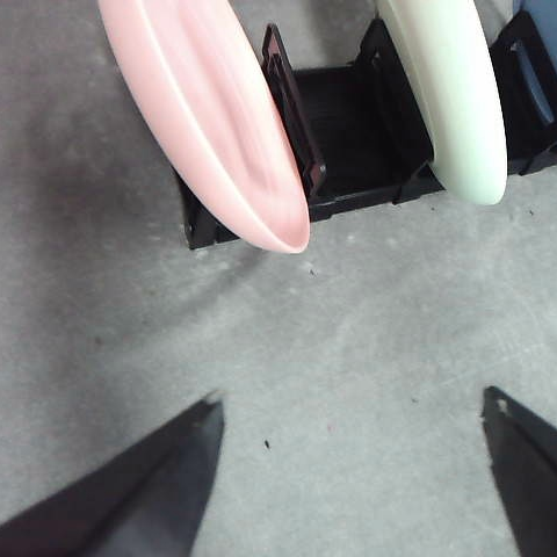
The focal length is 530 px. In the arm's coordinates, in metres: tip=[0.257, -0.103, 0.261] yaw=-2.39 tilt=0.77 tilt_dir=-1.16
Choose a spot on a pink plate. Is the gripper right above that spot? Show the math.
Pink plate: pixel (181, 99)
Spot straight below the gripper: (239, 452)
Error right in the image ≈ -0.051 m
Error up in the image ≈ 0.121 m
Image right, in the arm's axes = (cos(yaw), sin(yaw)) = (cos(-2.39), sin(-2.39)) = (-0.731, -0.683)
Image up, in the arm's axes = (-sin(yaw), cos(yaw)) = (0.683, -0.731)
Move = error right × image right + error up × image up = -0.051 × (-0.731, -0.683) + 0.121 × (0.683, -0.731) = (0.120, -0.054) m
Target = tip + move = (0.257, -0.103) + (0.120, -0.054) = (0.377, -0.157) m
Length of the move = √(0.120² + (-0.054)²) = 0.132 m
Lined up (within 0.02 m)? 0.132 ≥ 0.02, so no
